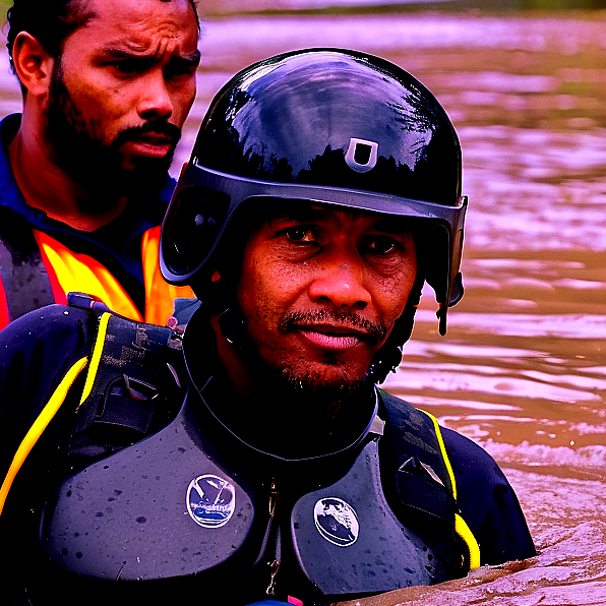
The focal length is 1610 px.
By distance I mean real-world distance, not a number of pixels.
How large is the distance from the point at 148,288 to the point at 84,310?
4.65 ft

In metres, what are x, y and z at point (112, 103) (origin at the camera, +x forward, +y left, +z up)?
(4.38, 0.52, 0.55)

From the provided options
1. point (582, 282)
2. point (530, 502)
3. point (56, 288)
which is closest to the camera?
point (56, 288)

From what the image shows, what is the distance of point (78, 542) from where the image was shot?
266 centimetres

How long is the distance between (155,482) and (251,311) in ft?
1.09

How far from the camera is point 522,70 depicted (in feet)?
49.2

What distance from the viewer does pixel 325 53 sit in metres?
2.94

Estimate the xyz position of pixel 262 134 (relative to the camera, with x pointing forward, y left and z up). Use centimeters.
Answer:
(285, 7, 30)

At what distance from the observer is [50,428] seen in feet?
8.93

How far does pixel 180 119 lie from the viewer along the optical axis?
14.7 ft

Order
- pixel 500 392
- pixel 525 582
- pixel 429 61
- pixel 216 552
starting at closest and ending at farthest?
1. pixel 216 552
2. pixel 525 582
3. pixel 500 392
4. pixel 429 61

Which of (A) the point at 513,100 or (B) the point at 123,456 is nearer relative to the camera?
(B) the point at 123,456

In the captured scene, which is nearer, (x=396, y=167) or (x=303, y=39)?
(x=396, y=167)

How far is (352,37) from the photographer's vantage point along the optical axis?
17.7m

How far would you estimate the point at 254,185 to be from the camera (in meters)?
2.79

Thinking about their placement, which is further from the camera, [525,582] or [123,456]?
[525,582]

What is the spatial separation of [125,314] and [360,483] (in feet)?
4.67

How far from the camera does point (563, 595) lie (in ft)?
11.3

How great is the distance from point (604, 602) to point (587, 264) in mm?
4218

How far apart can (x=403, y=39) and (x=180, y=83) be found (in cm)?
1353

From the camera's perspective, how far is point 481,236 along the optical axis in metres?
8.12

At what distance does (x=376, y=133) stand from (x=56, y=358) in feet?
2.23

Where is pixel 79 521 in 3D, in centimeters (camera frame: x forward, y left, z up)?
(268, 37, -36)
